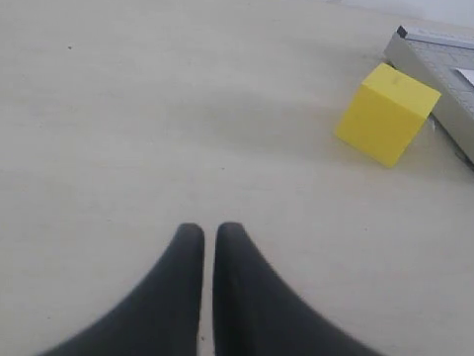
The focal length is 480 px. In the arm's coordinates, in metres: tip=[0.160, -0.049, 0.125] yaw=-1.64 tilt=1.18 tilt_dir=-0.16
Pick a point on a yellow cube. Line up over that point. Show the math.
Yellow cube: at (386, 115)
Spot straight below the gripper: below the image
Offset right in the image ≈ 0.176 m
Offset up in the image ≈ 0.256 m
Image right, in the arm's axes = (cos(yaw), sin(yaw)) = (cos(-1.64), sin(-1.64)) = (-0.069, -0.998)
Image up, in the arm's axes = (-sin(yaw), cos(yaw)) = (0.998, -0.069)
Move = offset right * image right + offset up * image up = 0.176 * (-0.069, -0.998) + 0.256 * (0.998, -0.069) = (0.243, -0.193) m
Goal = tip + move = (0.160, -0.049) + (0.243, -0.193) = (0.403, -0.242) m
Distance to move = sqrt(0.243^2 + (-0.193)^2) = 0.310 m
Lined up before the move (within 0.02 m)? 0.310 >= 0.02, so no
